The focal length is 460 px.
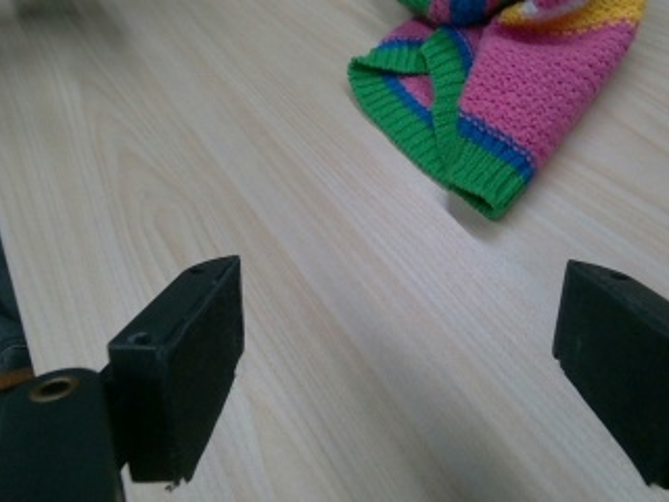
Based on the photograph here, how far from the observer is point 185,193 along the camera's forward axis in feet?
0.713

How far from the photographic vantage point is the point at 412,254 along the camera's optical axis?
0.173m

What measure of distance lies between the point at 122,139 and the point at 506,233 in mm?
203

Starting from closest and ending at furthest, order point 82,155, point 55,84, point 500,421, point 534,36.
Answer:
point 500,421
point 534,36
point 82,155
point 55,84

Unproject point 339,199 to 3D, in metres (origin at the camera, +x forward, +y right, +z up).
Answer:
(0.195, 0.002, 0.022)

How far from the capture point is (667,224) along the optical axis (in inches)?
6.17

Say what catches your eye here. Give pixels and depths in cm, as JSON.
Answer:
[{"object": "garment", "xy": [509, 84], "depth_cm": 17.0}]

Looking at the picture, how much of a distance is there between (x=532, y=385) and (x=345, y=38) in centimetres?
20.6

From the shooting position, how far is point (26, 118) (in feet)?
0.913

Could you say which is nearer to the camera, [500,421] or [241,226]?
[500,421]

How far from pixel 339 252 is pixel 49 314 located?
127 mm

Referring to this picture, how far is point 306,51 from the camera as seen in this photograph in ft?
0.840

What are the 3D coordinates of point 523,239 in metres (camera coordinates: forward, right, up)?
(0.166, 0.071, 0.004)

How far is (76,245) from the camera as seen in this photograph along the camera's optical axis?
214mm

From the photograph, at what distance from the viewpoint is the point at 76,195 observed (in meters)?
0.232

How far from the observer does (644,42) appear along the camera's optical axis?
0.204 metres

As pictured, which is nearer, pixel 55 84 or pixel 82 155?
pixel 82 155
